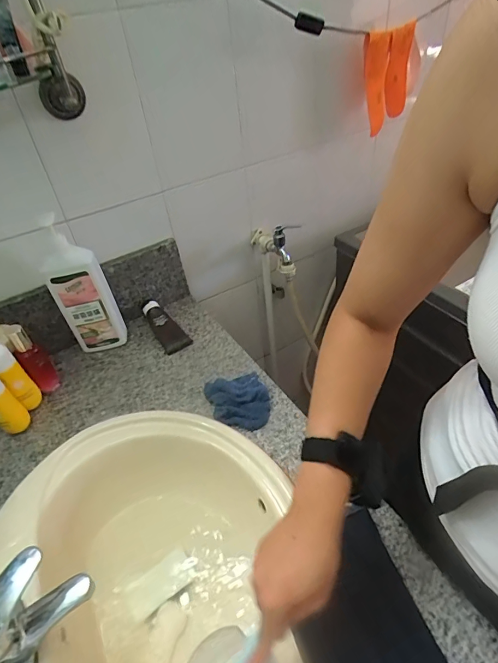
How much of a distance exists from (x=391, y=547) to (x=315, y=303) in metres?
0.820

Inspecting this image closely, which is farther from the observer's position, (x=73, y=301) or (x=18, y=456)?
(x=73, y=301)

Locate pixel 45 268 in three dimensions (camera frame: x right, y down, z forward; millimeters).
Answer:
(-354, -110, 696)

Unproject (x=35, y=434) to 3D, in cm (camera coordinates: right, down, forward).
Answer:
(-37.5, 18.1, 70.4)

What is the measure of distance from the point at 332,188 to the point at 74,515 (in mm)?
931

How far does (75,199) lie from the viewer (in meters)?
0.789

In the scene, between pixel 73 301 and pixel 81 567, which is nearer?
pixel 81 567

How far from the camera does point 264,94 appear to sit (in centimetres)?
90.5

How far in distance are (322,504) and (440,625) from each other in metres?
0.226

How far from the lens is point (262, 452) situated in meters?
0.638

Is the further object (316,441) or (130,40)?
(130,40)

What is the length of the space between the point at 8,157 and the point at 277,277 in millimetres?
648

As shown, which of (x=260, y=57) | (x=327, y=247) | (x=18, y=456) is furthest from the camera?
(x=327, y=247)

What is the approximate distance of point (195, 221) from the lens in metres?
0.920

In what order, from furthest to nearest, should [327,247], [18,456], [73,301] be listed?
1. [327,247]
2. [73,301]
3. [18,456]

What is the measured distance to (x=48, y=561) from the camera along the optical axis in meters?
0.604

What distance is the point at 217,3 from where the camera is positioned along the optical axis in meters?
0.727

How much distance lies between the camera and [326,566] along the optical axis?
368 mm

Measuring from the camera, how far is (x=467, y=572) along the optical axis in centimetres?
60.0

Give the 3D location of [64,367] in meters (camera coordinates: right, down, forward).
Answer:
(-0.384, 0.074, 0.834)

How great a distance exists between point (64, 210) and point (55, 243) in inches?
3.03

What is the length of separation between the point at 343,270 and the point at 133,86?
25.79 inches

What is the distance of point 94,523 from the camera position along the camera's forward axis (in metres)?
0.648
